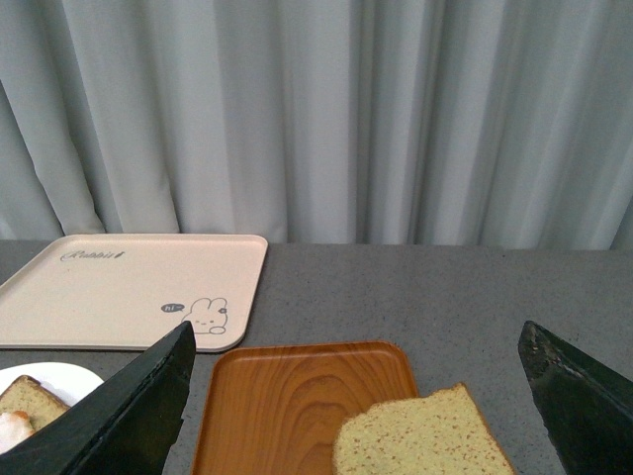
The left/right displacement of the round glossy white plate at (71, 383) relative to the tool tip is 26.0 cm to the left.
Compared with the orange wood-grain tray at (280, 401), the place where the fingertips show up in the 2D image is higher.
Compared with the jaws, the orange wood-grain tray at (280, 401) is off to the left.
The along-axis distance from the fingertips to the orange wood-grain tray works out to 19.4 cm.
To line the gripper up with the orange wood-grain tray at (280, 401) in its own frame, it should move 4.7 cm to the left and 27.7 cm down.
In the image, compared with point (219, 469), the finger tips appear higher.
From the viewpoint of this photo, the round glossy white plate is 39.9 cm away.
